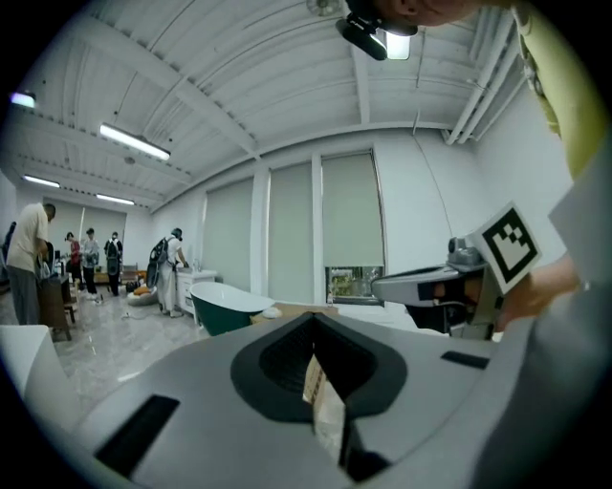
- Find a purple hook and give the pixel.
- Can't see any purple hook.
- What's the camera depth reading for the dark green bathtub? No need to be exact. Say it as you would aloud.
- Four feet.
